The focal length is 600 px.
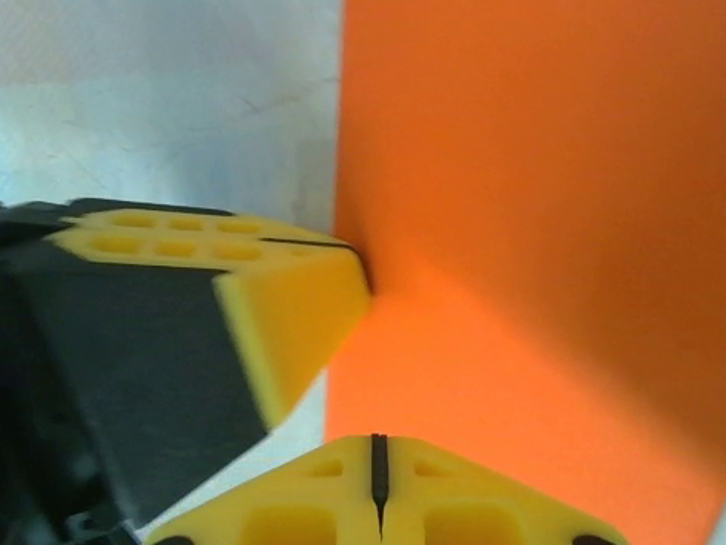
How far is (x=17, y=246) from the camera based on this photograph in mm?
123

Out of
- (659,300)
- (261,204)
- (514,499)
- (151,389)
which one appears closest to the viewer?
(514,499)

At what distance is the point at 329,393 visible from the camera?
6.80 inches

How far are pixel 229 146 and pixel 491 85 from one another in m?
0.092

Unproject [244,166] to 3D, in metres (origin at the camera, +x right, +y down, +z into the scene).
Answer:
(-0.033, -0.030, 0.170)

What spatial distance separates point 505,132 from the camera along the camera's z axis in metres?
0.105

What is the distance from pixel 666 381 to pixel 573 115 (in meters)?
0.046

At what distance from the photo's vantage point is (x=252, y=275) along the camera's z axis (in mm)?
114

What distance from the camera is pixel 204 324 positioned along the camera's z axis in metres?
0.113

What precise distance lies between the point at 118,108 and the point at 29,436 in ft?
0.460

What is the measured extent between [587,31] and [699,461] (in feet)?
0.232

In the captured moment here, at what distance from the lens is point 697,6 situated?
0.078m

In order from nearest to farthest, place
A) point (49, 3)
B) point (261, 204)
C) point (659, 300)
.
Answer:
point (659, 300)
point (261, 204)
point (49, 3)

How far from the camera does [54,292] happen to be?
10.5cm

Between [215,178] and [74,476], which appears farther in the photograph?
[215,178]

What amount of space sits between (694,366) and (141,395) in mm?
96

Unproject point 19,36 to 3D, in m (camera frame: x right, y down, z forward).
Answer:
(-0.164, -0.112, 0.282)

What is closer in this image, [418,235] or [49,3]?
[418,235]

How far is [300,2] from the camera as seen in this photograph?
0.439 feet

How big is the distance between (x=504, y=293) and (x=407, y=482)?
2.02 inches

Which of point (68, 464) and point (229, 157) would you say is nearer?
point (68, 464)

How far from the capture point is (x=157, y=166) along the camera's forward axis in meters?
0.212

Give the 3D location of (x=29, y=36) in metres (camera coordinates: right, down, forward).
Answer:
(-0.152, -0.108, 0.271)
